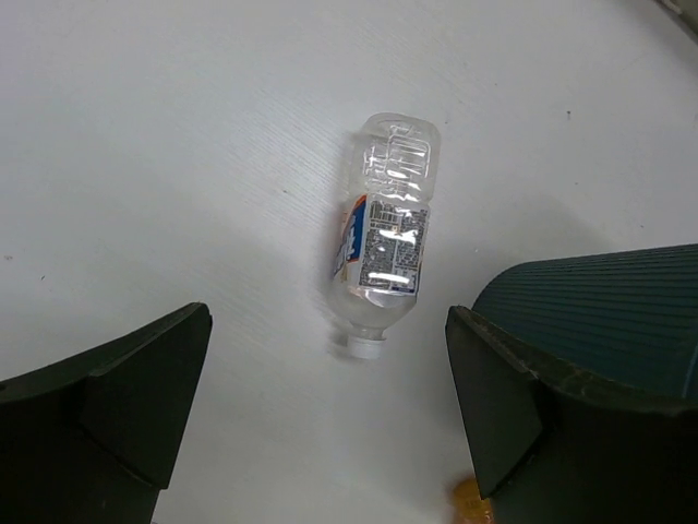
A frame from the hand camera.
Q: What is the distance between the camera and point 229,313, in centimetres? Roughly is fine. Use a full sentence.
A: Relative to the camera, point 229,313 sits at a depth of 36 cm.
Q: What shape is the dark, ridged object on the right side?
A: Its visible part has a rounded corner and a broad, ridged side.
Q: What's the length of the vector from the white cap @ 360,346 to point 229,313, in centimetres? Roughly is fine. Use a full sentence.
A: distance from the white cap @ 360,346 to point 229,313 is roughly 11 cm
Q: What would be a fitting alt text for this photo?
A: A clear plastic bottle with a printed label lies on a white surface between two dark gripper fingers.
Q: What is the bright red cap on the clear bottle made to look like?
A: The cap on the clear bottle isn't red; it is white.
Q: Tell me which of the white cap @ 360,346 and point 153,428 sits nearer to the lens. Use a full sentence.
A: Of the two, the white cap @ 360,346 and point 153,428, the one nearest the camera is point 153,428.
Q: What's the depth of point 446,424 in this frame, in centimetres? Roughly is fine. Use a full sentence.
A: In this image, the depth of point 446,424 is roughly 41 cm.
